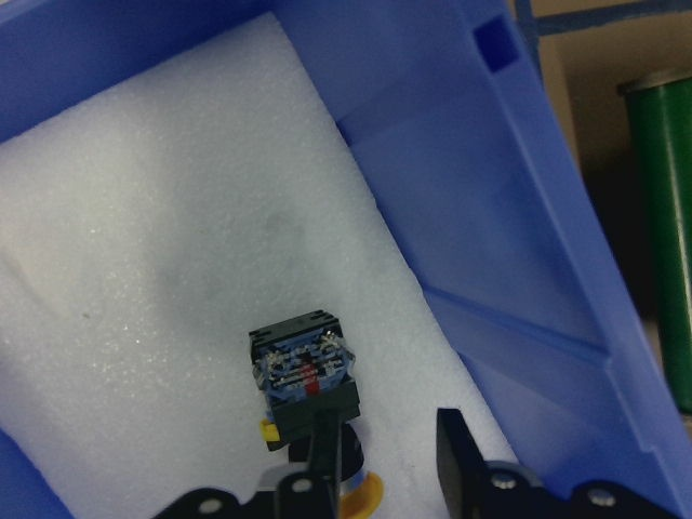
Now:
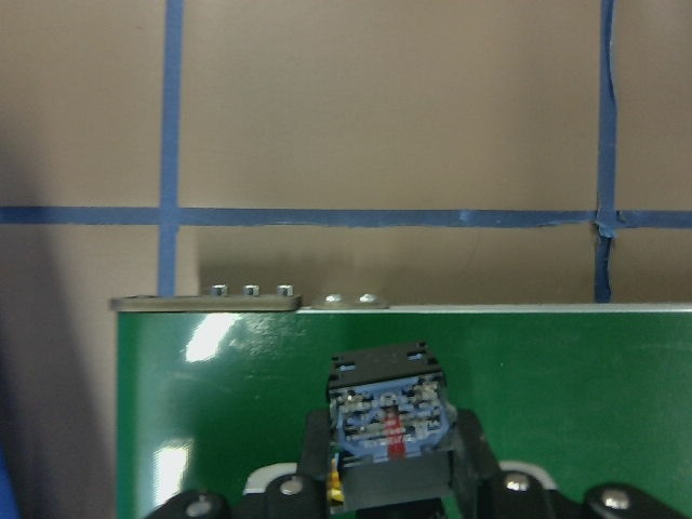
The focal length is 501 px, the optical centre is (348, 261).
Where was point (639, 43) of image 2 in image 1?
out of view
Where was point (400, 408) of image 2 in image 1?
moved
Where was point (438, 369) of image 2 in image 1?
moved
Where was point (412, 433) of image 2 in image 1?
moved
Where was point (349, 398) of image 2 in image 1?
moved
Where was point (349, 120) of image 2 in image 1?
out of view
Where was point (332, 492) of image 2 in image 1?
moved
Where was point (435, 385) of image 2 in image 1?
moved
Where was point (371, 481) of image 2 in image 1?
moved
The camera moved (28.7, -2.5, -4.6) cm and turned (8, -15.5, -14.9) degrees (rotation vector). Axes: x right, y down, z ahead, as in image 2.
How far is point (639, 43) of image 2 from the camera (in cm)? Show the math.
In image 1: out of view, so can't triangulate
Estimated depth ≈ 28.1 cm
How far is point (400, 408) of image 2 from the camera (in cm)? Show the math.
In image 1: it moved, so can't triangulate
Estimated depth ≈ 14.5 cm
